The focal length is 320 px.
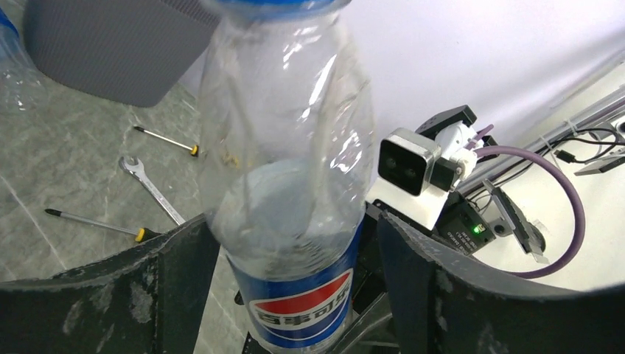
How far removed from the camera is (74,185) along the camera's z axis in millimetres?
394

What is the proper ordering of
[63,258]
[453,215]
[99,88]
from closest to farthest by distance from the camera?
1. [453,215]
2. [63,258]
3. [99,88]

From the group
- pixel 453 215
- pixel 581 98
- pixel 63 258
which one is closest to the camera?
pixel 453 215

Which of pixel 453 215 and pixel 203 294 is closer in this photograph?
pixel 203 294

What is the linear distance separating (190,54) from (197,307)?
1.623ft

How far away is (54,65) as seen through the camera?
445 mm

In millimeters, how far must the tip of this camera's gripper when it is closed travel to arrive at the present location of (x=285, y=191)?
58

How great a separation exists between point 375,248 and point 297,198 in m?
0.17

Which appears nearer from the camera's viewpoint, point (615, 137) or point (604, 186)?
point (615, 137)

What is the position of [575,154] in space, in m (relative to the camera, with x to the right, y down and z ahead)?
(0.518, -0.048, 0.616)

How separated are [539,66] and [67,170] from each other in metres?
0.82

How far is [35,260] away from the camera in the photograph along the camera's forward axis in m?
0.32

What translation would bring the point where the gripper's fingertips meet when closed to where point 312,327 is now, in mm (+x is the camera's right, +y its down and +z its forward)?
(7, 46, -12)

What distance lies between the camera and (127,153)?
482 mm

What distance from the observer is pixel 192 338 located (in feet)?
0.37

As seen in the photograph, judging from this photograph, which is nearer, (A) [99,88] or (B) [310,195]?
(B) [310,195]

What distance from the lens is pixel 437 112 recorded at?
0.71 m

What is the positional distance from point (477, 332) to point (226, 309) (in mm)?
449

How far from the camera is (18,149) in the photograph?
0.37 meters

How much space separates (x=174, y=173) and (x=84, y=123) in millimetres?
143

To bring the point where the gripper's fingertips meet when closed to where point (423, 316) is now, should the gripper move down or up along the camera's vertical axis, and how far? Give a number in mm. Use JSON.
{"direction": "down", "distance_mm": 21}

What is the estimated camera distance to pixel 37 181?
36.7 cm

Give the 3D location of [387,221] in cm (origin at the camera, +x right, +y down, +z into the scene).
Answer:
(3.1, 1.7, 13.1)

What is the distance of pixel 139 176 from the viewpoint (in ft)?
1.54

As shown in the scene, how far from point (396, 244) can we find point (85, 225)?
0.40 metres

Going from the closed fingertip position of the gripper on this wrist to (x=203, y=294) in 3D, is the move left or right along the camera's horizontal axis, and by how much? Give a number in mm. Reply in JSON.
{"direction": "left", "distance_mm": 37}

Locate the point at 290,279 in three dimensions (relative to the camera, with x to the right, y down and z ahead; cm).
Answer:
(-0.7, 3.5, 10.9)
